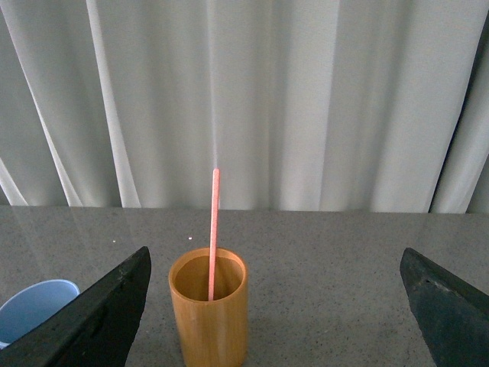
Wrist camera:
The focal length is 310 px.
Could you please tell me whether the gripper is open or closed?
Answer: It is open.
L/R offset to the blue cup at column 34, row 310 from the tips, in centimeters?
Answer: 24 left
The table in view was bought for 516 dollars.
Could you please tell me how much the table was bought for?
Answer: The table was bought for 516 dollars.
Which side would I find the holder at column 209, row 313 on relative to my fingers, left or right?
Answer: left
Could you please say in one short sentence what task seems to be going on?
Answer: The gripper seems to be handling cups and a thin stick on a table.
Determine if the end effector, advanced 20 centimetres along its pointing direction, would still be short of the blue cup at column 34, row 310. Yes or no?
Answer: no
How far vertically does the holder at column 209, row 313 sit from the gripper's forward line, in the gripper's own frame, in centimeters?
Answer: 18 down
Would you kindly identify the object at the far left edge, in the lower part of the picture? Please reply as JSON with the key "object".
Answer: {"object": "blue cup"}
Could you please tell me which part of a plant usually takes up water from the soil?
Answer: The roots.
